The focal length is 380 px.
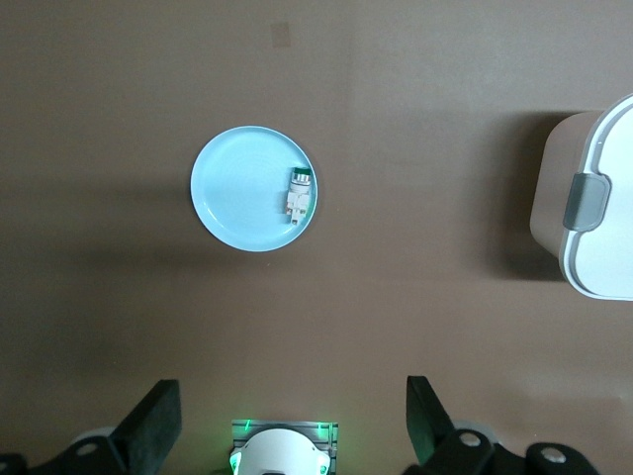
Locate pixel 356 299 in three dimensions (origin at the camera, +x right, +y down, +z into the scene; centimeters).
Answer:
(6.0, 9.5, 63.0)

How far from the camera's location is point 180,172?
0.568 meters

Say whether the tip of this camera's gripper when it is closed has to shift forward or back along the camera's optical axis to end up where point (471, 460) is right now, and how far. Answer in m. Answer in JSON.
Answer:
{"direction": "back", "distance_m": 0.069}

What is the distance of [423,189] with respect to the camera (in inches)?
22.59

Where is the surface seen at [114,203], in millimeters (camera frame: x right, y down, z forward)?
(-315, -58, 584)

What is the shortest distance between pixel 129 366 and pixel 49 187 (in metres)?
0.327

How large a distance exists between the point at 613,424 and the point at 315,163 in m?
0.720

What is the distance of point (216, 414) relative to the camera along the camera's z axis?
0.705 meters

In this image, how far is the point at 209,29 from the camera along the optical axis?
509 mm

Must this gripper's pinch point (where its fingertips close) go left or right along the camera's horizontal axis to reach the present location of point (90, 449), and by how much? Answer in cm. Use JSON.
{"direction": "left", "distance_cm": 5.1}

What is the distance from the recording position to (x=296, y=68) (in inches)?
20.60

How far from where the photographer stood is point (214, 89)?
0.533 m

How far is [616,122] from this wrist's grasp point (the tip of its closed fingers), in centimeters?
43.7

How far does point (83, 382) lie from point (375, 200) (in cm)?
61.0

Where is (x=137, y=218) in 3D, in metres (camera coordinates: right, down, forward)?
(-0.281, -0.036, 0.591)

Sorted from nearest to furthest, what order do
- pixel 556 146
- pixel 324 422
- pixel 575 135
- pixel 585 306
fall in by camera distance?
pixel 575 135 < pixel 556 146 < pixel 585 306 < pixel 324 422

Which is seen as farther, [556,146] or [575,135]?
[556,146]

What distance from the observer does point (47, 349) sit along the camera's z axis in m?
0.665

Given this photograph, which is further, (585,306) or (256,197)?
(585,306)

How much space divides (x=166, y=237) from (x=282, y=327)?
237 mm

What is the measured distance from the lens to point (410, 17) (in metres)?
0.502

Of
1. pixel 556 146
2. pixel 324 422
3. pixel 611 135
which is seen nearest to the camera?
pixel 611 135

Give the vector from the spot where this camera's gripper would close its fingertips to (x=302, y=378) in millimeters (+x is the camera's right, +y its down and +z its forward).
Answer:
(-21, 181, 515)

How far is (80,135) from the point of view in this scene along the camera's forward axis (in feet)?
1.814

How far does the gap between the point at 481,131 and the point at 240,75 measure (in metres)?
0.348

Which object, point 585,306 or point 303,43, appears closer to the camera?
point 303,43

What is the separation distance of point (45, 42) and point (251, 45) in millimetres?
281
